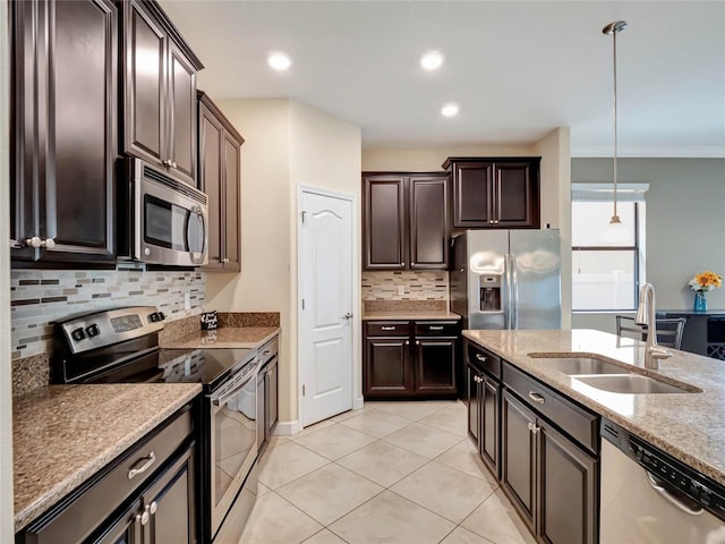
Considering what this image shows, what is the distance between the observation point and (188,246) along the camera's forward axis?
1.88 meters

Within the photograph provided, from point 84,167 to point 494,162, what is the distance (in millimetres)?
3866

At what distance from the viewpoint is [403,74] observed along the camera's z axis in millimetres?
2754

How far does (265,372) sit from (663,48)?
355 cm

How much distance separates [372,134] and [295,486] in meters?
3.39

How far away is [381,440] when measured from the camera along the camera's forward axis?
2918mm

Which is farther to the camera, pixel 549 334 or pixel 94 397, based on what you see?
pixel 549 334

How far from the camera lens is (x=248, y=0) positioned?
6.54 ft

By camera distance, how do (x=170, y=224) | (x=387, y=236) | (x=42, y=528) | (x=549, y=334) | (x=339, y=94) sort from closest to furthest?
1. (x=42, y=528)
2. (x=170, y=224)
3. (x=549, y=334)
4. (x=339, y=94)
5. (x=387, y=236)

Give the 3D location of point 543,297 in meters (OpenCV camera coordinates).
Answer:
(1.80, 0.25, 3.58)

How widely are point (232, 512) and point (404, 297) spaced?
2.98 metres

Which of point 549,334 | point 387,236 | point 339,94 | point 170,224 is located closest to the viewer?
point 170,224

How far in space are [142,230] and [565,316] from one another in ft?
12.8

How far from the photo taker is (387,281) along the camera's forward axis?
4348 mm

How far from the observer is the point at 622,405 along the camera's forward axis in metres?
1.17

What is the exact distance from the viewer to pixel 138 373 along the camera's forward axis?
1.63 metres

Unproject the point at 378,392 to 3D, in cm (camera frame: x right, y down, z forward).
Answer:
(17, 126, 375)

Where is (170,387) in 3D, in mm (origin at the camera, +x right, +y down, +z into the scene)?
(-766, 459, 1432)

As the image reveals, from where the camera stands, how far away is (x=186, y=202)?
6.06ft

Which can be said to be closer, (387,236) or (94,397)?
(94,397)

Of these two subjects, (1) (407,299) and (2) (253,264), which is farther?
(1) (407,299)

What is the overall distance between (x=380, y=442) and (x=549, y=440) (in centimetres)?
163

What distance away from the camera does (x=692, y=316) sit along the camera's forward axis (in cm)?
404
